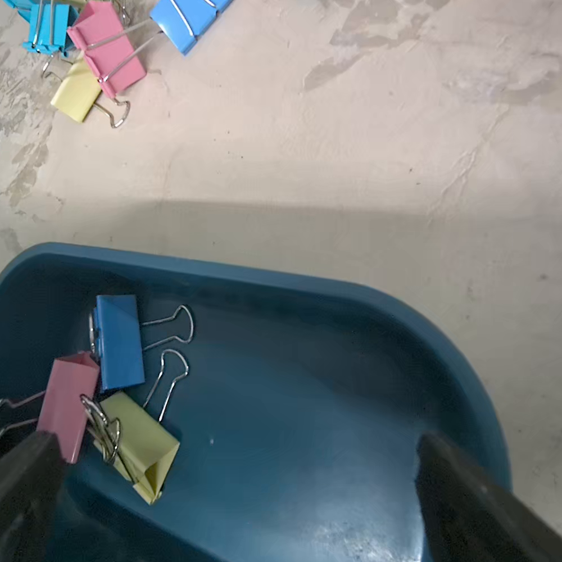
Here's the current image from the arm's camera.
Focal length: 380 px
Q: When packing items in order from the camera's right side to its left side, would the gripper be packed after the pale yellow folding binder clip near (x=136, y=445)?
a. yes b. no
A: b. no
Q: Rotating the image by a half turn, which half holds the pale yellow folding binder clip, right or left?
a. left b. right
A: b. right
